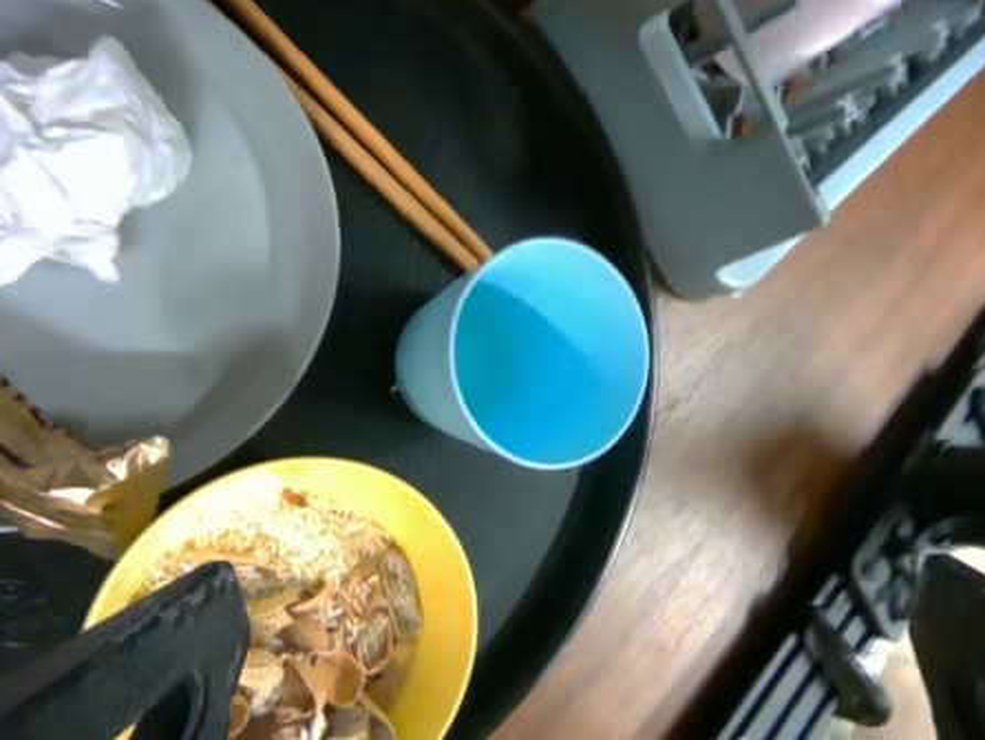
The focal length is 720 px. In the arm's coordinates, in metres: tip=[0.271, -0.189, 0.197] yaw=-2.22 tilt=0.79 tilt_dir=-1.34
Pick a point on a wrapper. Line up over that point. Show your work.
Wrapper: at (76, 493)
Spot straight below the gripper: (294, 491)
Offset right in the picture ~ -0.063 m
Offset up in the picture ~ 0.002 m
Picture right, in the arm's axes = (cos(yaw), sin(yaw)) = (cos(-2.22), sin(-2.22)) = (-0.605, -0.797)
Picture up, in the arm's axes = (-sin(yaw), cos(yaw)) = (0.797, -0.605)
Move = offset right * picture right + offset up * picture up = -0.063 * (-0.605, -0.797) + 0.002 * (0.797, -0.605) = (0.040, 0.049) m
Goal = tip + move = (0.271, -0.189) + (0.040, 0.049) = (0.311, -0.140) m
Length of the move = sqrt(0.040**2 + 0.049**2) = 0.063 m
Already lined up (within 0.02 m)? 0.063 >= 0.02, so no
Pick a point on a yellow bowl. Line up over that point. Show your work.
Yellow bowl: at (354, 487)
Spot straight below the gripper: (294, 491)
Offset right in the picture ~ 0.019 m
Offset up in the picture ~ 0.002 m
Picture right, in the arm's axes = (cos(yaw), sin(yaw)) = (cos(-2.22), sin(-2.22)) = (-0.605, -0.797)
Picture up, in the arm's axes = (-sin(yaw), cos(yaw)) = (0.797, -0.605)
Move = offset right * picture right + offset up * picture up = 0.019 * (-0.605, -0.797) + 0.002 * (0.797, -0.605) = (-0.010, -0.016) m
Goal = tip + move = (0.271, -0.189) + (-0.010, -0.016) = (0.261, -0.205) m
Length of the move = sqrt((-0.010)**2 + (-0.016)**2) = 0.019 m
Already lined up (within 0.02 m)? 0.019 < 0.02, so yes
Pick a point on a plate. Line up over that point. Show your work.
Plate: at (168, 352)
Spot straight below the gripper: (294, 491)
Offset right in the picture ~ -0.041 m
Offset up in the picture ~ 0.048 m
Picture right, in the arm's axes = (cos(yaw), sin(yaw)) = (cos(-2.22), sin(-2.22)) = (-0.605, -0.797)
Picture up, in the arm's axes = (-sin(yaw), cos(yaw)) = (0.797, -0.605)
Move = offset right * picture right + offset up * picture up = -0.041 * (-0.605, -0.797) + 0.048 * (0.797, -0.605) = (0.063, 0.004) m
Goal = tip + move = (0.271, -0.189) + (0.063, 0.004) = (0.334, -0.185) m
Length of the move = sqrt(0.063**2 + 0.004**2) = 0.063 m
Already lined up (within 0.02 m)? 0.063 >= 0.02, so no
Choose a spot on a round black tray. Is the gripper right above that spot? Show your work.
Round black tray: at (458, 80)
Spot straight below the gripper: (294, 491)
Offset right in the picture ~ 0.065 m
Offset up in the picture ~ 0.180 m
Picture right, in the arm's axes = (cos(yaw), sin(yaw)) = (cos(-2.22), sin(-2.22)) = (-0.605, -0.797)
Picture up, in the arm's axes = (-sin(yaw), cos(yaw)) = (0.797, -0.605)
Move = offset right * picture right + offset up * picture up = 0.065 * (-0.605, -0.797) + 0.180 * (0.797, -0.605) = (0.104, -0.161) m
Goal = tip + move = (0.271, -0.189) + (0.104, -0.161) = (0.375, -0.350) m
Length of the move = sqrt(0.104**2 + (-0.161)**2) = 0.192 m
Lined up (within 0.02 m)? 0.192 >= 0.02, so no
